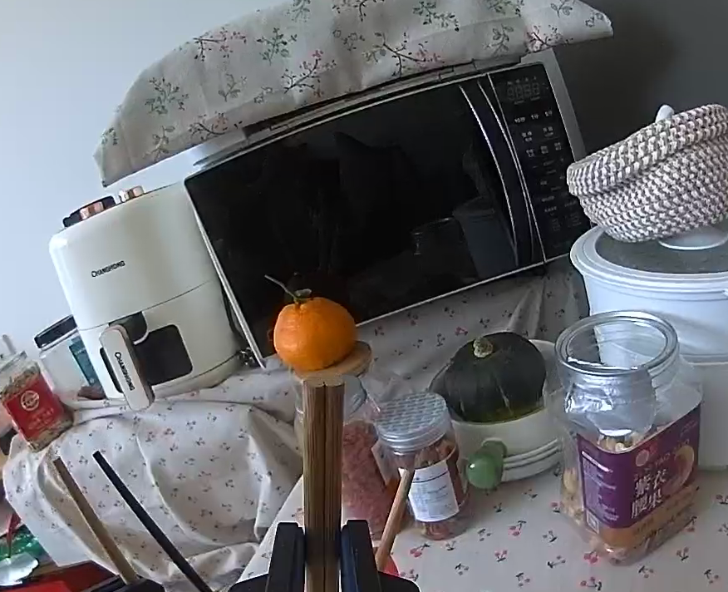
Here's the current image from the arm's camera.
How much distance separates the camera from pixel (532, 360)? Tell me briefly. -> Depth: 46.1cm.
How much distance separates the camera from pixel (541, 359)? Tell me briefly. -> Depth: 46.5cm.
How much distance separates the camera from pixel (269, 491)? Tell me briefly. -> Depth: 64.3cm.
